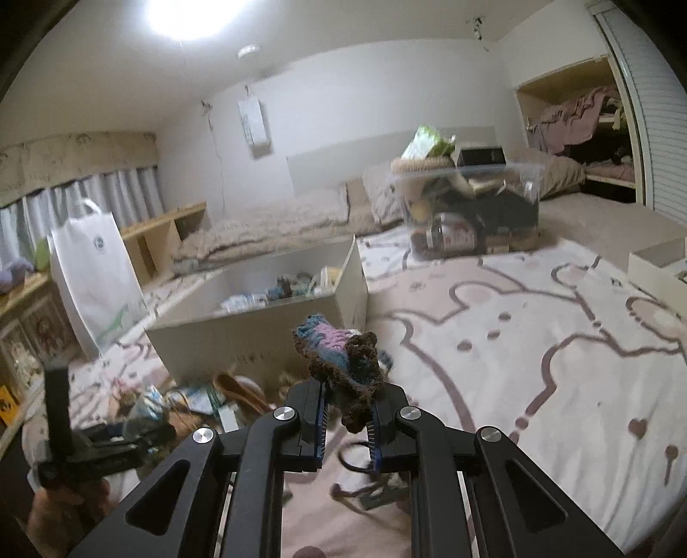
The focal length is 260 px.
the depth at the point at (277, 417)?
Answer: 0.072 meters
I'm checking: the point at (396, 250) further than 0.45 meters from the camera?
Answer: yes
For this image, determine the depth of the point at (233, 190).
Answer: 1.350 meters
Estimate the extra distance from the camera to the point at (238, 174) compared with the point at (413, 166).
Answer: 0.799 meters
depth from camera for the point at (408, 362)
Answer: 0.306 meters
